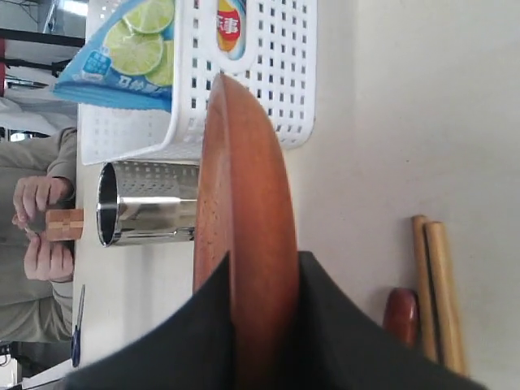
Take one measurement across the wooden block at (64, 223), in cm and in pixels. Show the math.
Real size ≈ 5.8 cm
Edges: (64, 210), (64, 240)
Size in pixels = 240 - 210 = 30 px
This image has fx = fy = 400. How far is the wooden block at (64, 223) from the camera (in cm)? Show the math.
Depth = focal length × real size / size in pixels = 400 × 5.8 / 30 = 77.3 cm
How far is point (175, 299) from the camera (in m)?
0.398
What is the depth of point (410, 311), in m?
0.173
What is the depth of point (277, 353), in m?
0.084
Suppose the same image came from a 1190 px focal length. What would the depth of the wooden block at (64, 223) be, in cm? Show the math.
Depth = focal length × real size / size in pixels = 1190 × 5.8 / 30 = 230.1 cm
